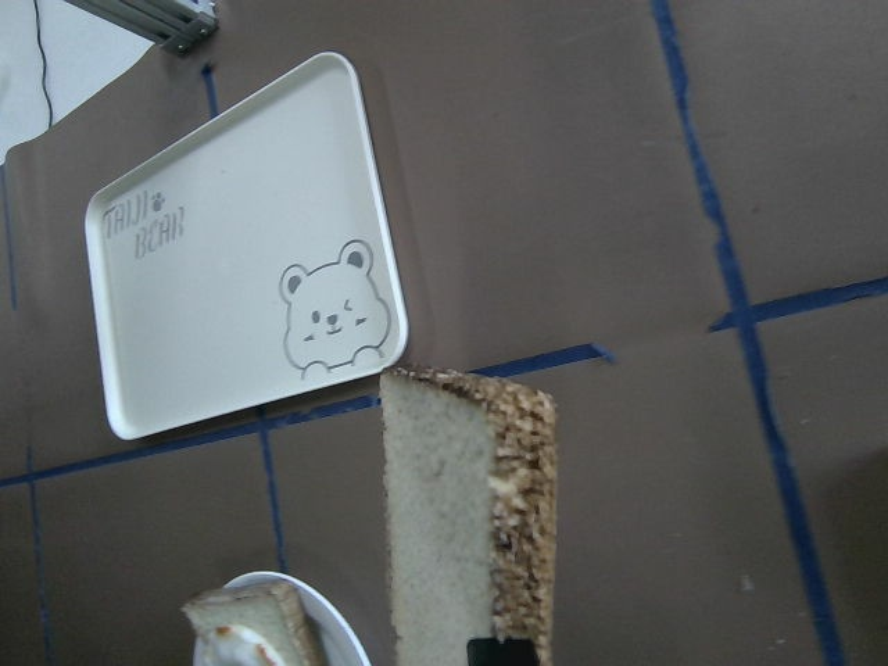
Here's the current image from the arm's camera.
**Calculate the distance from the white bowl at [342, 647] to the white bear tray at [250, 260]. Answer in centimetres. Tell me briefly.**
Just about 33.1 cm.

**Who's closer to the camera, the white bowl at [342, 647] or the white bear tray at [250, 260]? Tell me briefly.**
The white bowl is nearer.

